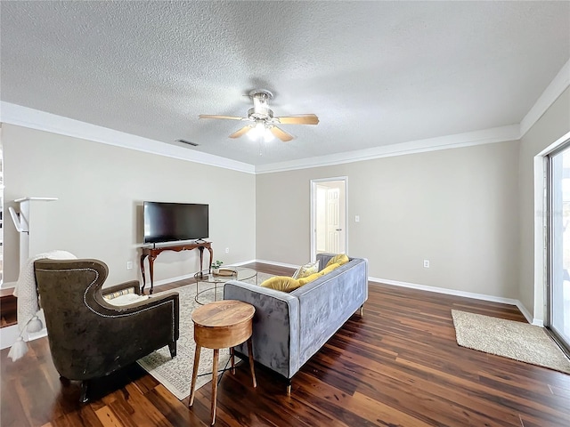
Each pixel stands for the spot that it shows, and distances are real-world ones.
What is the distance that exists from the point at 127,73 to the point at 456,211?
4610mm

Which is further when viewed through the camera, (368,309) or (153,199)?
(153,199)

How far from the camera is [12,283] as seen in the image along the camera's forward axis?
2.76 m

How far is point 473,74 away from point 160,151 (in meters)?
4.43

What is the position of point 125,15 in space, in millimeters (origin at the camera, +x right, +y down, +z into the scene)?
(-1022, -1267, 1491)

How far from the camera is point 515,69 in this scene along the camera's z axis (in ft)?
6.60

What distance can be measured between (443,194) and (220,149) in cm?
402

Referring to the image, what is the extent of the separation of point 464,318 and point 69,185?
5431mm

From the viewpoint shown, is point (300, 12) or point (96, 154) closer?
point (300, 12)

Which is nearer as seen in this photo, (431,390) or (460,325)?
(431,390)

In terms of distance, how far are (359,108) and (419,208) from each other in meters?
2.20

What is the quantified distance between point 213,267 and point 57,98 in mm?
2717

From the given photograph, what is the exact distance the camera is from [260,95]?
2.38 meters

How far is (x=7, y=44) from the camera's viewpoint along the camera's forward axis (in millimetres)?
1732

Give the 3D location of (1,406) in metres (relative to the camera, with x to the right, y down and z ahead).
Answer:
(-1.88, 1.29, 1.55)

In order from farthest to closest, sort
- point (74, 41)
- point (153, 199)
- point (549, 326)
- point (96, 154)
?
point (153, 199) > point (96, 154) > point (549, 326) > point (74, 41)

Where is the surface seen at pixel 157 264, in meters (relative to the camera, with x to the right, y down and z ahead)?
(-2.26, 0.90, 4.12)

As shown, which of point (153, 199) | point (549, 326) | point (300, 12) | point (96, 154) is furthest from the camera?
point (153, 199)

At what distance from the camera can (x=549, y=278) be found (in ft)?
8.53

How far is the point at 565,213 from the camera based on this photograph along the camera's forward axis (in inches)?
91.9

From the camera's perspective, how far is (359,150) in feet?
15.0

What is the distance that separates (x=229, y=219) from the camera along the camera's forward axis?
5469 mm

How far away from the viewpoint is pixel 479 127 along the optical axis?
133 inches
